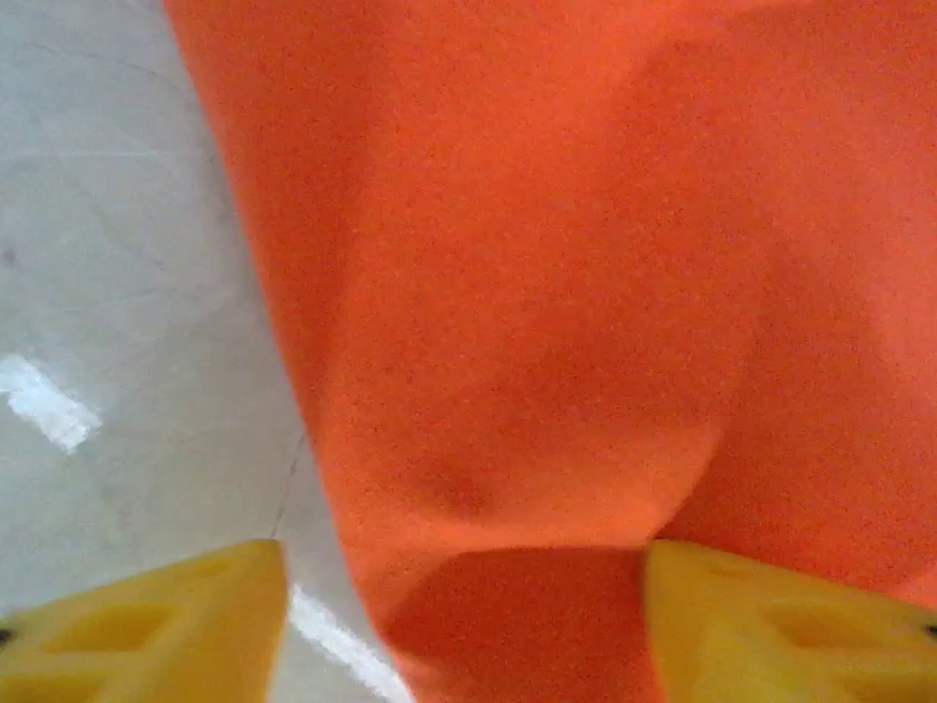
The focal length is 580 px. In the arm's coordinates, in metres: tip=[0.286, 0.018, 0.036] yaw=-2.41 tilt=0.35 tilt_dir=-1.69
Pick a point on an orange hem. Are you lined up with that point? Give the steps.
Orange hem: pixel (498, 617)
Spot straight below the gripper: (465, 570)
Gap right in the image ~ 0.005 m
Gap up in the image ~ -0.008 m
Image right, in the arm's axes = (cos(yaw), sin(yaw)) = (cos(-2.41), sin(-2.41)) = (-0.744, -0.668)
Image up, in the arm's axes = (-sin(yaw), cos(yaw)) = (0.668, -0.744)
Move = gap right * image right + gap up * image up = 0.005 * (-0.744, -0.668) + (-0.008) * (0.668, -0.744) = (-0.009, 0.003) m
New position = tip + move = (0.286, 0.018) + (-0.009, 0.003) = (0.277, 0.021) m
Distance to move = sqrt((-0.009)**2 + 0.003**2) = 0.009 m
Lined up (within 0.02 m)? 0.009 < 0.02, so yes
